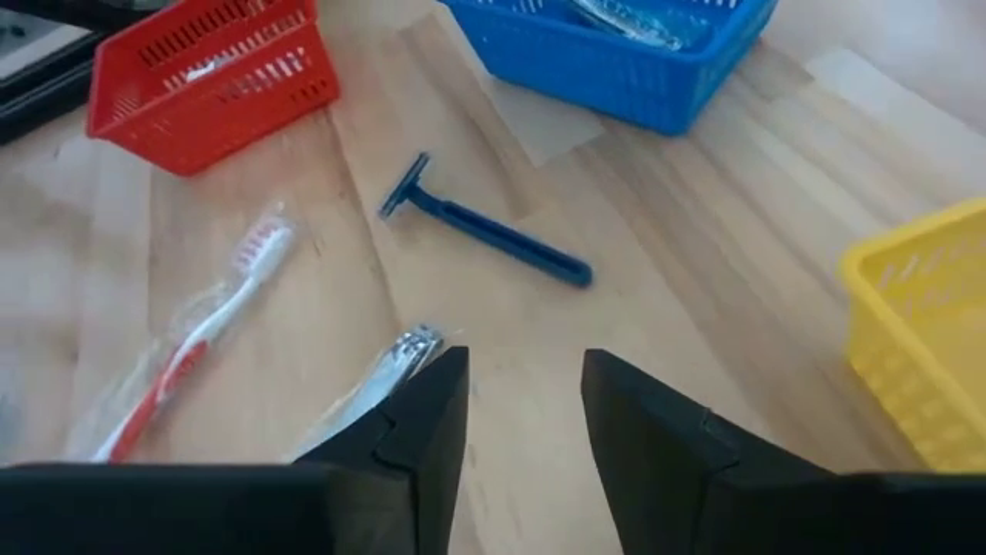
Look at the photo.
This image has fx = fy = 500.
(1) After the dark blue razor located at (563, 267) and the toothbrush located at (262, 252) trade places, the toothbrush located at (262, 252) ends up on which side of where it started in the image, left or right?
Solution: right
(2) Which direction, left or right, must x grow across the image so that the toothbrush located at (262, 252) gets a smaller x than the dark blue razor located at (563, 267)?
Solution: right
